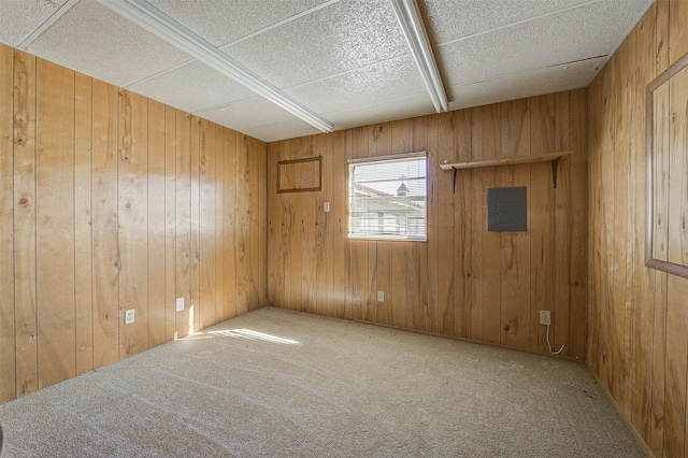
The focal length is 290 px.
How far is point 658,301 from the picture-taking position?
4.90ft

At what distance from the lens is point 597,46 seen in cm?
191

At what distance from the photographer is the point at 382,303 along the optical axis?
337cm

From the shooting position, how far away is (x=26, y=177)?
1991 millimetres

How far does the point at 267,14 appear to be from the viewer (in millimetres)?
1621

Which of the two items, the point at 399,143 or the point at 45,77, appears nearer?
the point at 45,77

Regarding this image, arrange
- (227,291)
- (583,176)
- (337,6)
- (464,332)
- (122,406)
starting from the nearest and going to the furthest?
(337,6) → (122,406) → (583,176) → (464,332) → (227,291)

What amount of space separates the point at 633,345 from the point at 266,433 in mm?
2191

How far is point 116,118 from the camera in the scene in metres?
2.48

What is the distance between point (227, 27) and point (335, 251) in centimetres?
250

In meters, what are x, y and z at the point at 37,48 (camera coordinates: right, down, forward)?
(-2.03, -1.19, 1.93)

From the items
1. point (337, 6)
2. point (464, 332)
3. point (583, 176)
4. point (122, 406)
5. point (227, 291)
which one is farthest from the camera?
point (227, 291)

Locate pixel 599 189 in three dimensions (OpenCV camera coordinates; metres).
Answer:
(1.95, -0.30, 2.23)

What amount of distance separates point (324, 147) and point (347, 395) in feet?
9.18

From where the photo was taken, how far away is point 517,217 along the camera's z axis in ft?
8.96

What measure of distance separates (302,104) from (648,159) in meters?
2.56

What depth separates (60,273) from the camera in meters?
2.15

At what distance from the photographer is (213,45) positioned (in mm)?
1896

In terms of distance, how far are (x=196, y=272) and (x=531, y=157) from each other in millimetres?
3465

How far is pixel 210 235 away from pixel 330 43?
2439 mm

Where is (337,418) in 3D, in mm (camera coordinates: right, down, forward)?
(-42, 1152, 1772)

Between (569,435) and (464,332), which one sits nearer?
(569,435)

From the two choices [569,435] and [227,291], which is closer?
[569,435]
